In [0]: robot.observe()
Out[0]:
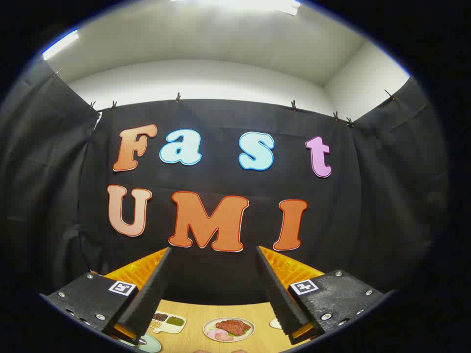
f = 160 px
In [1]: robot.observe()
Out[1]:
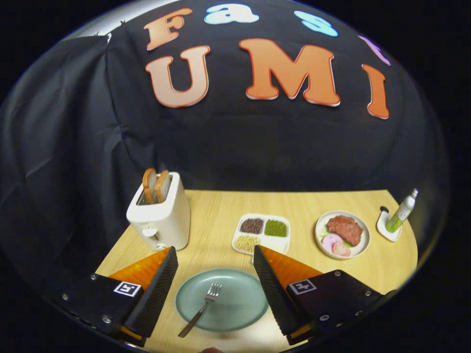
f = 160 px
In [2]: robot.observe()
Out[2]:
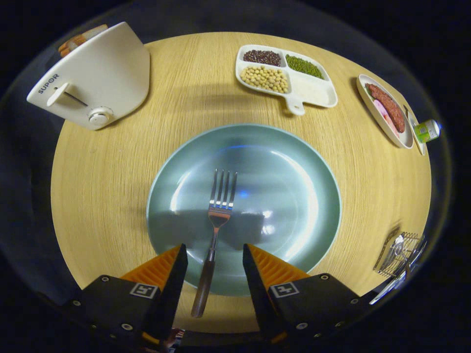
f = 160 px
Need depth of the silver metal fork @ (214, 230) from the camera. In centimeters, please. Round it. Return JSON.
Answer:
{"value_cm": 16}
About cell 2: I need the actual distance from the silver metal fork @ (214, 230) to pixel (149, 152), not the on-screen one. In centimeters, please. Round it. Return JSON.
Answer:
{"value_cm": 13}
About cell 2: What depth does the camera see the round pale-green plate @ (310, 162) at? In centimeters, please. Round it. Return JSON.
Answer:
{"value_cm": 16}
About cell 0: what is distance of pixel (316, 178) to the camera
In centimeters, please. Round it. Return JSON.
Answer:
{"value_cm": 81}
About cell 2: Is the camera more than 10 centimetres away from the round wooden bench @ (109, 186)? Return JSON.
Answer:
{"value": true}
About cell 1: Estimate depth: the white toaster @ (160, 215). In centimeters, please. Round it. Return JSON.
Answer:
{"value_cm": 31}
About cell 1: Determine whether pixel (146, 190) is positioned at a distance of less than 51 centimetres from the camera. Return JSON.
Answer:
{"value": true}
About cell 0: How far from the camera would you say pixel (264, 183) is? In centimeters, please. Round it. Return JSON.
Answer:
{"value_cm": 78}
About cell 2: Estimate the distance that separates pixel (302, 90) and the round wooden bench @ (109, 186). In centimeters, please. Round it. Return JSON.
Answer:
{"value_cm": 31}
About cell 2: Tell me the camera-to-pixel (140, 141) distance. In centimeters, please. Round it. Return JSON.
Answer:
{"value_cm": 18}
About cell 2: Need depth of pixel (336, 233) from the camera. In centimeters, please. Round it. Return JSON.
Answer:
{"value_cm": 14}
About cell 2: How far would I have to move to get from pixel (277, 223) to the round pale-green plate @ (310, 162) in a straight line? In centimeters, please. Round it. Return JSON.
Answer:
{"value_cm": 8}
